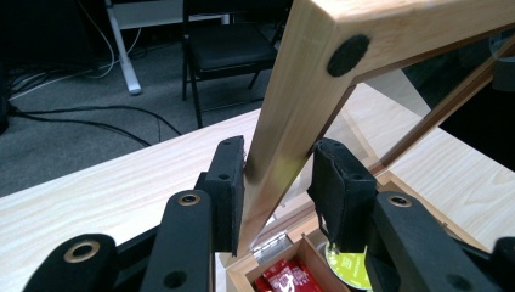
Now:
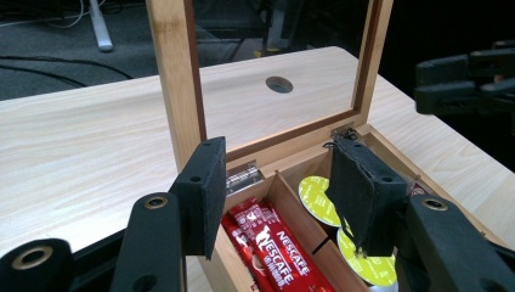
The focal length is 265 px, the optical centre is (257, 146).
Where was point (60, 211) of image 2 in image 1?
hidden
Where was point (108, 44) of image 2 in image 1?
[137, 88]
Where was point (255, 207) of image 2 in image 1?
[286, 270]
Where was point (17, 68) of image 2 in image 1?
[62, 120]
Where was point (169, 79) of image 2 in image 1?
hidden
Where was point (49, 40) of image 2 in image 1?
[86, 91]
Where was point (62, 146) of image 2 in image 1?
[112, 215]
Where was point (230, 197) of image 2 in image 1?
[264, 264]
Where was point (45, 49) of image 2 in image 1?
[84, 99]
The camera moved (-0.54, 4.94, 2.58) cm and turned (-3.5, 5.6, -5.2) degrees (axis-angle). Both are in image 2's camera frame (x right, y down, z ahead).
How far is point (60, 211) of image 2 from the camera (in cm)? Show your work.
Match in image 1: hidden, so can't triangulate
Depth ≈ 24.7 cm
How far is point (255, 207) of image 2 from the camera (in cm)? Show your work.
Match in image 1: (286, 270)
Lens distortion: small
Without the rotation = (286, 270) rotated by (3.5, -5.6, 5.2) degrees = (249, 251)
Parallax in y = 251 − 207 = 44 px
Pixels from centre = 251 − 146 = 105 px
Depth = (focal length × move down − pixels from centre × move ahead) / parallax = (265 × 4.94 − 105 × 2.58) / 44 = (1309.1 − 270.9) / 44 = 1038.2 / 44 = 23.6 cm
